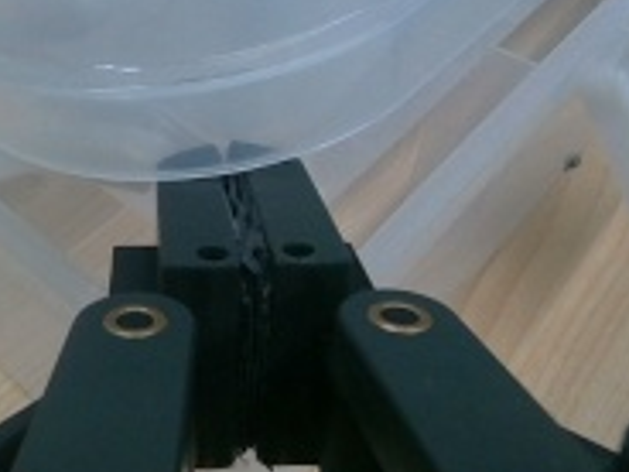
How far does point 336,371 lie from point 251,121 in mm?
42

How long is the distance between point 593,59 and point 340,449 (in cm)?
12.5

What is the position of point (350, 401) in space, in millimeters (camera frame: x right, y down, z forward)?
(3, 17, 78)

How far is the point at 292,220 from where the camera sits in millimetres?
95

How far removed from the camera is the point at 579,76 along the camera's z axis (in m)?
0.174

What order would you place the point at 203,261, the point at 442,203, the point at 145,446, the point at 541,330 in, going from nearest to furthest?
the point at 145,446, the point at 203,261, the point at 442,203, the point at 541,330

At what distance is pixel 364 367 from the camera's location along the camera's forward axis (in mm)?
74

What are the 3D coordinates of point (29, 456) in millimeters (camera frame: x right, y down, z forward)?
(-23, 18, 58)

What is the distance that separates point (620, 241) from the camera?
0.271 m

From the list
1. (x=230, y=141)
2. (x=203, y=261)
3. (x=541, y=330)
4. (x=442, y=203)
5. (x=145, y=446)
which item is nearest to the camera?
(x=145, y=446)

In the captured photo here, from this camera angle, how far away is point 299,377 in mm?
90

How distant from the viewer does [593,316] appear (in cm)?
24.9

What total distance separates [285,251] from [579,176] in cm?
22.3

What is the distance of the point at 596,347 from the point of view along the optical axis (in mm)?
242

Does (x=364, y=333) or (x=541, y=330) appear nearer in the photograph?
(x=364, y=333)

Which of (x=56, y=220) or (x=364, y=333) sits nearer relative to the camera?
(x=364, y=333)

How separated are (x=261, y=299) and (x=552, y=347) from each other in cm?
16.9

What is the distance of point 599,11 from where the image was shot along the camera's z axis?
18.0 cm

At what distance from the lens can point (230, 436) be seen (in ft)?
0.297

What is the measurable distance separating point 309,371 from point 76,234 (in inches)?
6.96

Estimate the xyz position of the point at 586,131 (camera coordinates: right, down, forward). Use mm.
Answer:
(98, -39, 296)

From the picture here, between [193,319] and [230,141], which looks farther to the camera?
[230,141]
